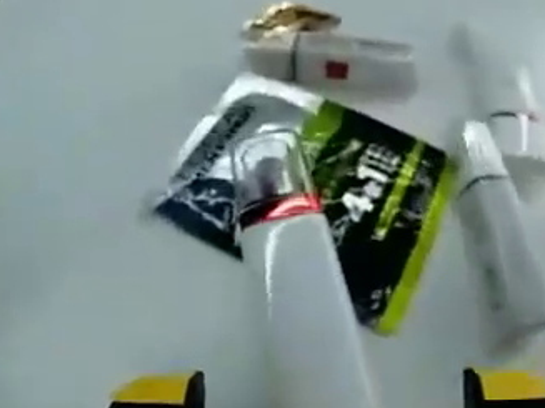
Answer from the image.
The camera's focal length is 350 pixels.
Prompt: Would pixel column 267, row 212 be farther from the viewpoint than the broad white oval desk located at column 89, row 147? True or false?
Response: false

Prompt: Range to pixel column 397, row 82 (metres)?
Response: 0.228 m

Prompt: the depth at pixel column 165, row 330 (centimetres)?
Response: 17.2 cm

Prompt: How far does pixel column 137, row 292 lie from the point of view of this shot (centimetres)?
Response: 18.4 cm

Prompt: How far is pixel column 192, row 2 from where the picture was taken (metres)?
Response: 0.321 m

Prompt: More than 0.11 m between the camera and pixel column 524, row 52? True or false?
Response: true

